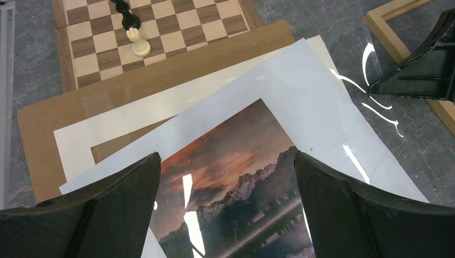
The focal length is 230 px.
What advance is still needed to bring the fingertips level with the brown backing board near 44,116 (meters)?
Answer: About 0.121 m
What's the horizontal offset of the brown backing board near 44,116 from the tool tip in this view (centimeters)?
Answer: 23.7 cm to the left
